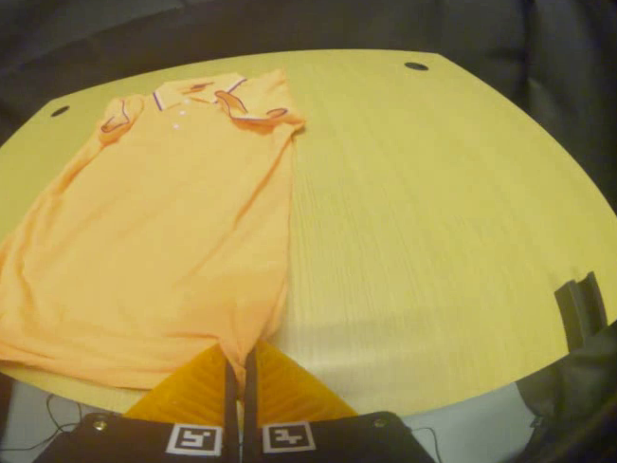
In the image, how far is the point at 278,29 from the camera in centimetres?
57.2

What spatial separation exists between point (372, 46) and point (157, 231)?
72.4 centimetres

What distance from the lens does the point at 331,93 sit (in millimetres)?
440

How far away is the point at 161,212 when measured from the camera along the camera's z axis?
0.884 ft

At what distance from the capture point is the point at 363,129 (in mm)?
365

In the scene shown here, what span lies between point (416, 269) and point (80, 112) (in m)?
0.682

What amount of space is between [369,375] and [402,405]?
0.120ft

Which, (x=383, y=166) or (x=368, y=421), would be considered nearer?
(x=368, y=421)

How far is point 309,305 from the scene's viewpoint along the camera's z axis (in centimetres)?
21.4

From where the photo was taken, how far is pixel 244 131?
1.173 ft

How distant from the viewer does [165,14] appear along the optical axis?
0.483 m

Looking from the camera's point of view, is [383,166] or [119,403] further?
[383,166]

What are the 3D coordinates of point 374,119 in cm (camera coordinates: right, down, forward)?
(9.8, -17.0, 38.4)

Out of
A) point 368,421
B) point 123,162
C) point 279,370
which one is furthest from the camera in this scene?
point 123,162

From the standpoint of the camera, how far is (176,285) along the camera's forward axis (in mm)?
218

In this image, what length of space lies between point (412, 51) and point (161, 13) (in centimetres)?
64.8

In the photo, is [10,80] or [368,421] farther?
[10,80]

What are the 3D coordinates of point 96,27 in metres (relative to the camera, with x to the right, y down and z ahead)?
(-0.498, -0.595, 0.452)

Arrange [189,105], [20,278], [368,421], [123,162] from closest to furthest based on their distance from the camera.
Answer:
[368,421] < [20,278] < [123,162] < [189,105]

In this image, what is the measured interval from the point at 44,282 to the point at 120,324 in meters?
0.106

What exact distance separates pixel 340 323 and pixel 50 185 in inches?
15.21

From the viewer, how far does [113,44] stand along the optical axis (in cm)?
50.6

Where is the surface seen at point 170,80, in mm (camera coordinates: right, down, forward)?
(-281, -373, 526)
